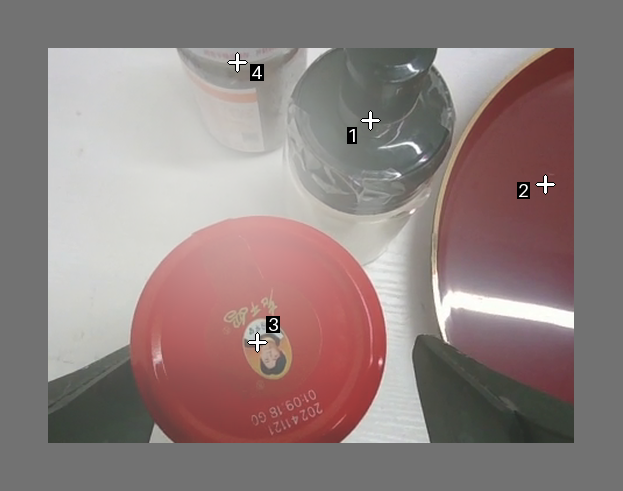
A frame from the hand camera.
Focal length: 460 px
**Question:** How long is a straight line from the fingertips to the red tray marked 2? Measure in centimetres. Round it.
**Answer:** 20 centimeters.

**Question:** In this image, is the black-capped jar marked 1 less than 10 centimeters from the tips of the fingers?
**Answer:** Yes.

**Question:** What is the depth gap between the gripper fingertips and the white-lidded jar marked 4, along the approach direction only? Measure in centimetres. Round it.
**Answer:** 11 centimeters.

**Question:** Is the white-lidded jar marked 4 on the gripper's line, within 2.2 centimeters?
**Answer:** No.

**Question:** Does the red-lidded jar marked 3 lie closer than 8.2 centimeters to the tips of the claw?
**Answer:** Yes.

